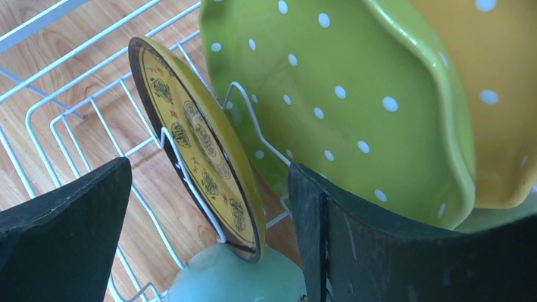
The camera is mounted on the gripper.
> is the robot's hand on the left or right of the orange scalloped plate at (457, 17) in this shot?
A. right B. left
B.
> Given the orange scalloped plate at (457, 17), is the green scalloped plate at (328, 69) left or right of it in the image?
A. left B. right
A.
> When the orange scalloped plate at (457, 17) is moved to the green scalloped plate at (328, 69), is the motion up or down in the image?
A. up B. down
B.
